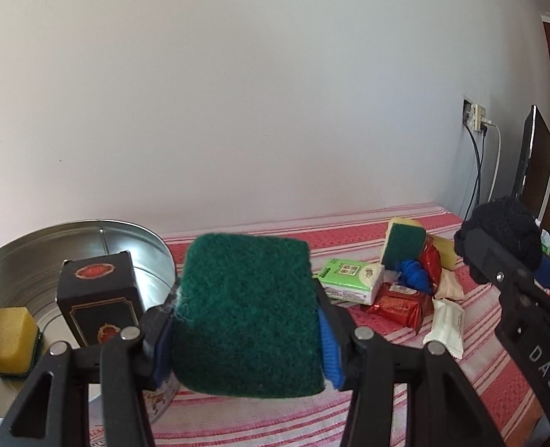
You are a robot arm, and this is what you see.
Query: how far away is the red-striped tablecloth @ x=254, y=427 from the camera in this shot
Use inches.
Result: Depth: 5.5 inches.
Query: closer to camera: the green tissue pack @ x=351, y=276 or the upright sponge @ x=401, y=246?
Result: That would be the green tissue pack.
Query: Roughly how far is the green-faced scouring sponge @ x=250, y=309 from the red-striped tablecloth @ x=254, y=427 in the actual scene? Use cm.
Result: About 12.3 centimetres, straight-line.
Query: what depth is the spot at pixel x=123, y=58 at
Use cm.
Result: Maybe 24.0 centimetres.
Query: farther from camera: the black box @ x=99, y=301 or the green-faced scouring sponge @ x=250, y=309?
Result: It's the black box.
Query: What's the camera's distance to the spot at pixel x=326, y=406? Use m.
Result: About 0.159 metres from the camera.
